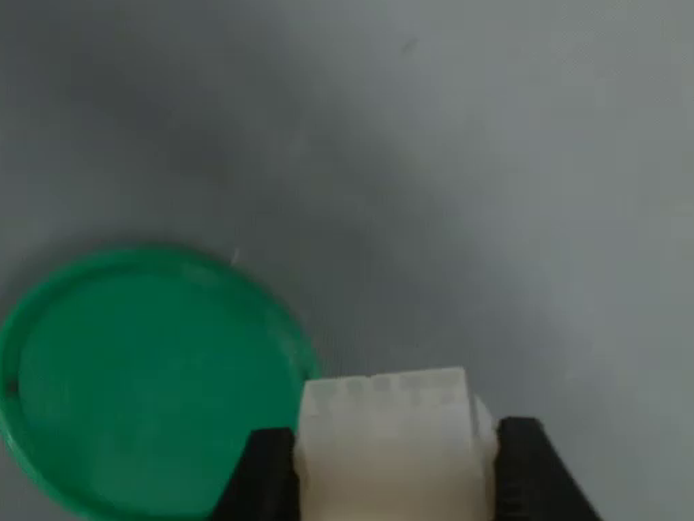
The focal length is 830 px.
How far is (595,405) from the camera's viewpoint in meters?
0.224

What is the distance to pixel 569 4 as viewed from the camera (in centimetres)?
18.6

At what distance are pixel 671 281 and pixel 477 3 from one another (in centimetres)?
8.5

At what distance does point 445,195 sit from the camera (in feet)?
0.670

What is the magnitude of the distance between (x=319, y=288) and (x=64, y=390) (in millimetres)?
76

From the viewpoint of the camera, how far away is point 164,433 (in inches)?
9.08

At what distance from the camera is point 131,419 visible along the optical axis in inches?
9.03

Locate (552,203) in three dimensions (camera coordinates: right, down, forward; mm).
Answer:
(51, -14, 204)

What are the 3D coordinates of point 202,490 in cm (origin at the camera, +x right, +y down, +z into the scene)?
(-4.1, 6.5, 23.7)

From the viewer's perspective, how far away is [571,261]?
209 mm

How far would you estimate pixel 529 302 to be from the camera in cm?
21.4

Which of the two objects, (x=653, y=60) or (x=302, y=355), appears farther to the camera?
(x=302, y=355)

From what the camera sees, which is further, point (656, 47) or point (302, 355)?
point (302, 355)

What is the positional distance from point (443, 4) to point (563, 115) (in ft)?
0.126

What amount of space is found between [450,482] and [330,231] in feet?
0.325

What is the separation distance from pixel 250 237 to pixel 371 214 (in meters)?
0.032

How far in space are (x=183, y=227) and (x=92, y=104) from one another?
1.43 inches

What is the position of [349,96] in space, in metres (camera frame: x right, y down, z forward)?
(0.001, -0.039, 0.196)

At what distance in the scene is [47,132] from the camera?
20.3 cm

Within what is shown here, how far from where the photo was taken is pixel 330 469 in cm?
12.0
